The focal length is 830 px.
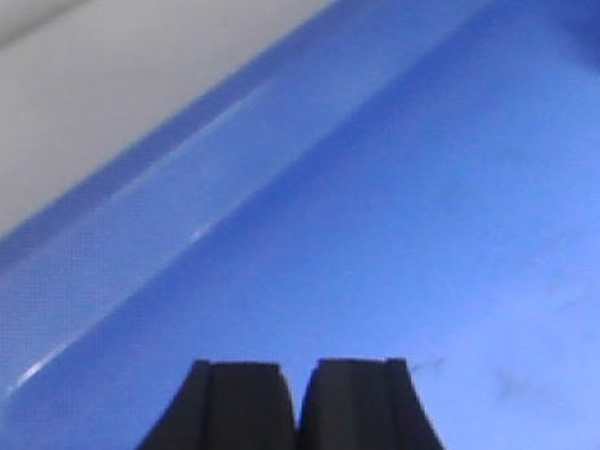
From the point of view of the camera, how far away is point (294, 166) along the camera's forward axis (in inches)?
11.40

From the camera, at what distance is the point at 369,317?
24.2cm

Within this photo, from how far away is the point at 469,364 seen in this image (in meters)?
0.228

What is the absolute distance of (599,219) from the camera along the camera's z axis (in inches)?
10.10

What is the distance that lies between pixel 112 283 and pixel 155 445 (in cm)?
16.9

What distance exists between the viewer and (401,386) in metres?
0.107

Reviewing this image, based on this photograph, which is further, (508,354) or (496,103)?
(496,103)

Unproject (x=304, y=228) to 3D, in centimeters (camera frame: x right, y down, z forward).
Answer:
(0.1, 0.1, 26.9)

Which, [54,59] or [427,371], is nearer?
[427,371]

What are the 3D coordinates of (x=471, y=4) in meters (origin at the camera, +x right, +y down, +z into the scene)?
(0.069, -0.089, 0.338)

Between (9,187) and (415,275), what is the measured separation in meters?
0.154

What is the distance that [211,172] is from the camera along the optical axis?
0.894 ft

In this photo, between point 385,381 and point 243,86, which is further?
point 243,86

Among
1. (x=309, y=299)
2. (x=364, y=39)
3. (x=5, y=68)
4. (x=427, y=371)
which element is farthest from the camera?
(x=5, y=68)

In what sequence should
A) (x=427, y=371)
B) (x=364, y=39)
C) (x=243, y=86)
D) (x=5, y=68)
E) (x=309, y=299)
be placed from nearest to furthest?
(x=427, y=371) → (x=309, y=299) → (x=243, y=86) → (x=364, y=39) → (x=5, y=68)

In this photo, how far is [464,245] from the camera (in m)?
0.257

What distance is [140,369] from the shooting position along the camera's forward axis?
0.239 metres

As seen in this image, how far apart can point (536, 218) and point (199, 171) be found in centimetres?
10.7

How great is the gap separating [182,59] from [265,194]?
99mm

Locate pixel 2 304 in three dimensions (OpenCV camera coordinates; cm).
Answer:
(-8.3, 2.2, 23.5)

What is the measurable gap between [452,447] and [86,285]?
0.115 m

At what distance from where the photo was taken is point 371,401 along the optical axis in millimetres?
103

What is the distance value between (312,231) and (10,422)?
10.4 centimetres
